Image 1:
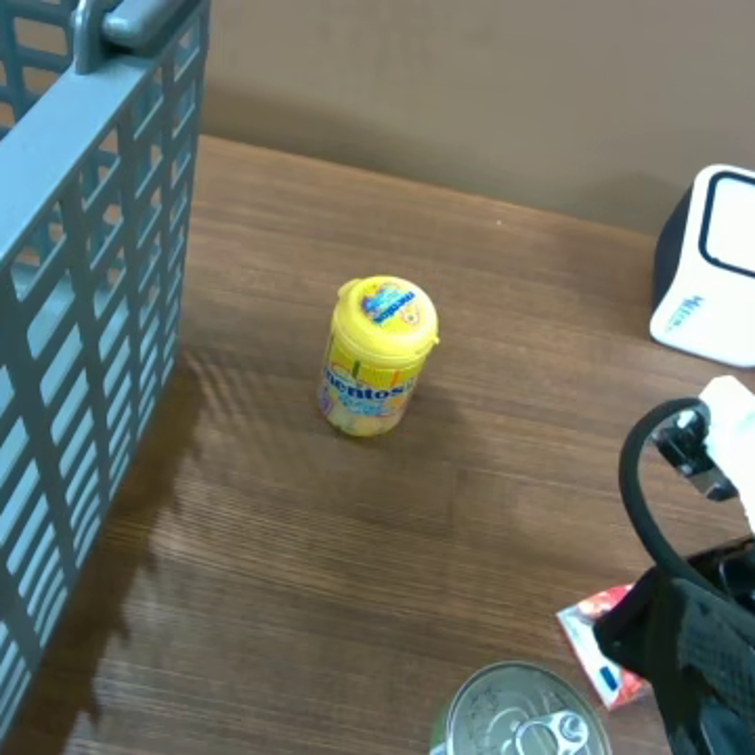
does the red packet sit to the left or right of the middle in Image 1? right
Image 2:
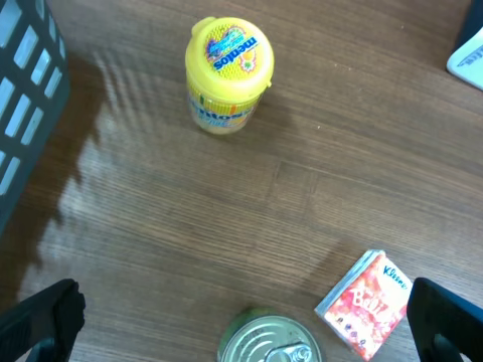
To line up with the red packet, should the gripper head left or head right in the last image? right
